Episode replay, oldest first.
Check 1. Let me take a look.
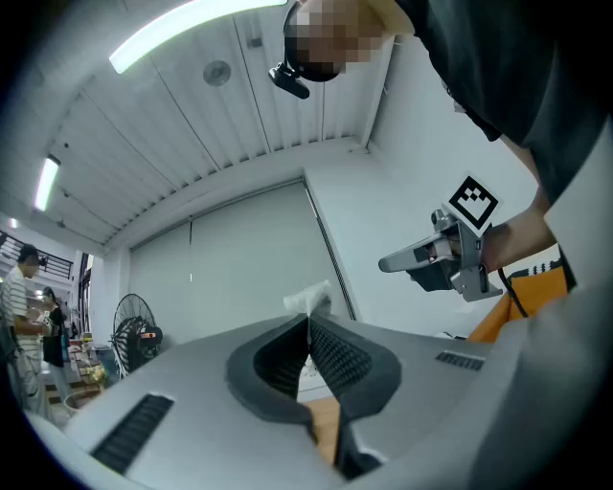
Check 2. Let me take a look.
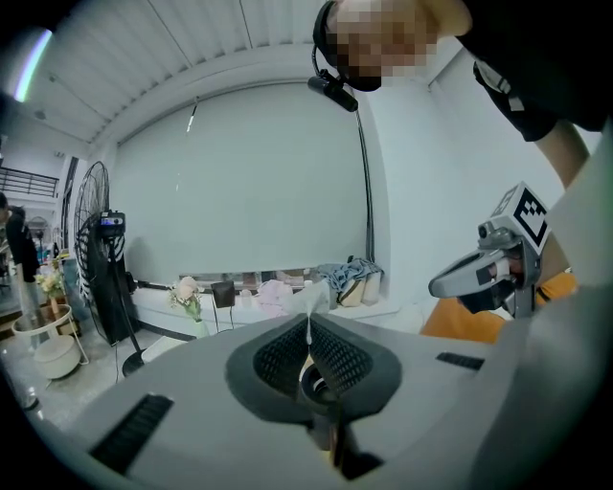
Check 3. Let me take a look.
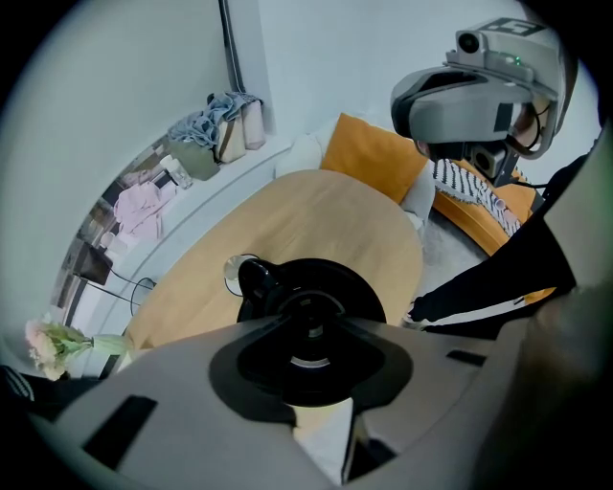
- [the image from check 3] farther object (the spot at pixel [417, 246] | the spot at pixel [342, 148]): The spot at pixel [342, 148]
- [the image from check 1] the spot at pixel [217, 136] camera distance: 97.1 cm
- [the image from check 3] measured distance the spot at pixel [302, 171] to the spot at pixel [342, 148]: 36.8 cm
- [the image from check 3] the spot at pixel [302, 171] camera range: 45.9 cm
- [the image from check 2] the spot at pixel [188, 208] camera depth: 106.3 cm
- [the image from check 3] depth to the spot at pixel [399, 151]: 49.0 cm
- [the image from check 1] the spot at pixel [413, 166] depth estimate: 87.2 cm
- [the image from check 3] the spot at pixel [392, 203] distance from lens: 37.6 cm
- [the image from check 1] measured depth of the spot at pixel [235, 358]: 5.5 cm
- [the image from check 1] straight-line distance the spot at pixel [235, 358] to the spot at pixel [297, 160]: 146.8 cm
